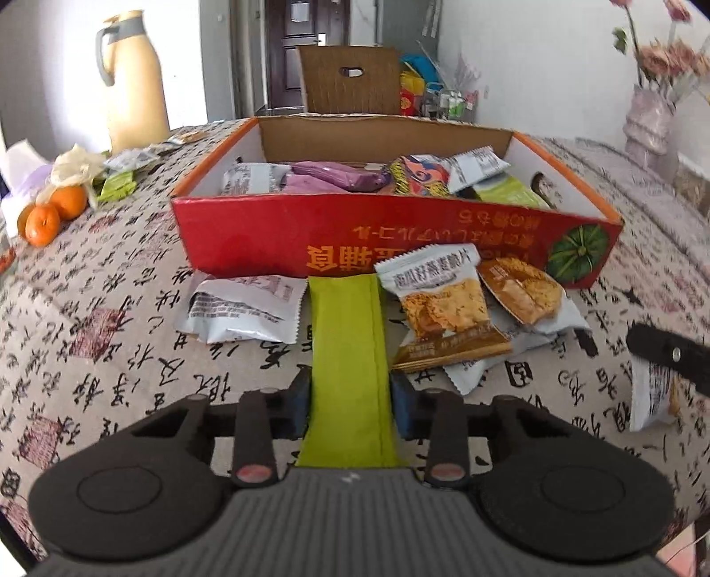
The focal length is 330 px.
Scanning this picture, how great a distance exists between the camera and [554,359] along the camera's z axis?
182mm

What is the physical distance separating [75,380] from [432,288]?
0.237 m

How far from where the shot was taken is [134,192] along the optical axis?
1.183ft

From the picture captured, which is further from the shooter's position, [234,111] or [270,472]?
[234,111]

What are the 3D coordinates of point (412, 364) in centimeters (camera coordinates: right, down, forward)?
(3.1, 3.5, 16.7)

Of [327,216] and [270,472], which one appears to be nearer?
[270,472]

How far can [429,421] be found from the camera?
9.6cm

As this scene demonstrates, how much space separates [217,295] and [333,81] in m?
1.137

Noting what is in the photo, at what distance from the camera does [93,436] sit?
131 millimetres

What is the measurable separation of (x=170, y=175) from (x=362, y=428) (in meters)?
0.436

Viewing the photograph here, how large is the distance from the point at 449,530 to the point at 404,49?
323.5 cm

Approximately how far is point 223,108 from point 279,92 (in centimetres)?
169.2

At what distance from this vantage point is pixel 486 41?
4.764ft

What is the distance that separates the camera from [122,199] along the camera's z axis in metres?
0.349

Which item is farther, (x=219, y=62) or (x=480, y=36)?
(x=219, y=62)

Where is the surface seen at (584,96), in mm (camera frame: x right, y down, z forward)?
(837, -719, 808)

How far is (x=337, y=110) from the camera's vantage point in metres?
1.075

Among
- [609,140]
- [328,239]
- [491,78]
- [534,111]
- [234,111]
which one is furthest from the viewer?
[234,111]

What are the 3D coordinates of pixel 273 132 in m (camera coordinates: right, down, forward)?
(-0.094, -0.195, 0.355)

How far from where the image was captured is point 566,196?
0.843 feet

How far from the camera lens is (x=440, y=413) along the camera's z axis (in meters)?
0.086

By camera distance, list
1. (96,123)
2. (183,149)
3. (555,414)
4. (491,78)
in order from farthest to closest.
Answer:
(96,123), (491,78), (183,149), (555,414)

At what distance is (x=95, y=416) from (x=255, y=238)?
151 millimetres
